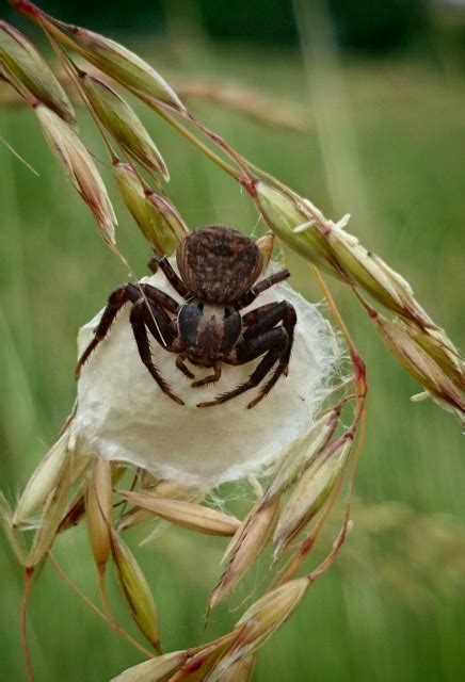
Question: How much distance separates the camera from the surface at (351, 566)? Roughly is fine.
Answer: about 104 millimetres

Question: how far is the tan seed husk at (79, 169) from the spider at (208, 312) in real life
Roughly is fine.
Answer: about 11 millimetres

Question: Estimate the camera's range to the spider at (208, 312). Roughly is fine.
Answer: about 81 millimetres

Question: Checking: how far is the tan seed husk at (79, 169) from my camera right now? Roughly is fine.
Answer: about 75 millimetres

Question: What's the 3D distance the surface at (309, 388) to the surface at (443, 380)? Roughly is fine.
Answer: about 11 millimetres

